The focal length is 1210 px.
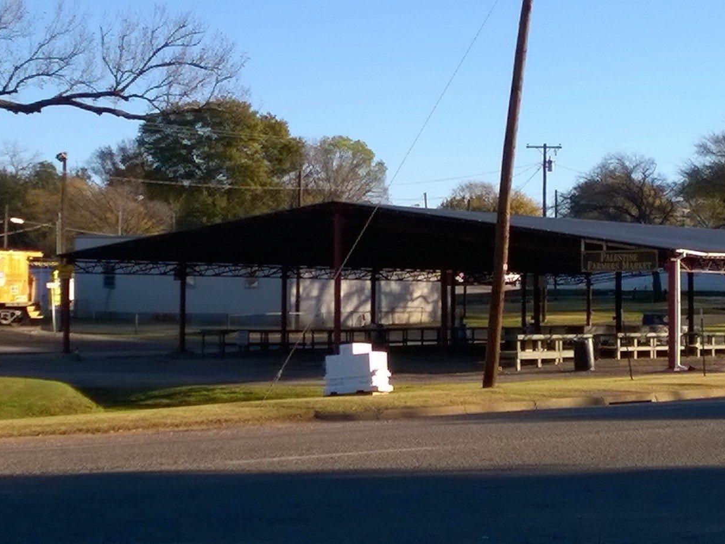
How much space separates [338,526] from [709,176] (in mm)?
64563

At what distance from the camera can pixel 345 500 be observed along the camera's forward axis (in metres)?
10.4

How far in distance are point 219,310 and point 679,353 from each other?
34.6m

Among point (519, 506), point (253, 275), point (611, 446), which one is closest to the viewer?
point (519, 506)

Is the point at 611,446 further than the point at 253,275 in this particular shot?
No

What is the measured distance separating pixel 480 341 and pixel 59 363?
22134 millimetres

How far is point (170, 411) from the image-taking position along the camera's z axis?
2060 cm

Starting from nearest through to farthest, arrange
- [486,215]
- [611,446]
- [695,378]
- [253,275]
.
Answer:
[611,446] → [695,378] → [486,215] → [253,275]

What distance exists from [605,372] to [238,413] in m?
16.3

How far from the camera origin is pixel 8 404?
2513 cm

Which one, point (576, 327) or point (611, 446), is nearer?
point (611, 446)

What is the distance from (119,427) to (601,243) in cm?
1674

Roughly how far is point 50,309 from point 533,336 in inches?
1626

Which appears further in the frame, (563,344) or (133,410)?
(563,344)

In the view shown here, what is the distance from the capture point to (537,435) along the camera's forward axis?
51.7 ft

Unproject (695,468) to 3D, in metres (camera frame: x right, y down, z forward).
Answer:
(3.38, 2.00, 12.39)

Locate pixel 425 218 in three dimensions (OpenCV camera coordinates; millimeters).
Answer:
(1732, -1464, 33330)

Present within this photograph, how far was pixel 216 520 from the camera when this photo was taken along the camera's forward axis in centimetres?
945

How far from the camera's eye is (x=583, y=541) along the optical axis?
8701 mm

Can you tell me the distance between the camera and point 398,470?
12301 millimetres

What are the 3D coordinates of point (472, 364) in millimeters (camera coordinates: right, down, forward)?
(3427, 2884, 37829)

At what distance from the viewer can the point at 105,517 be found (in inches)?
376

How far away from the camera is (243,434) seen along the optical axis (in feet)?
56.7
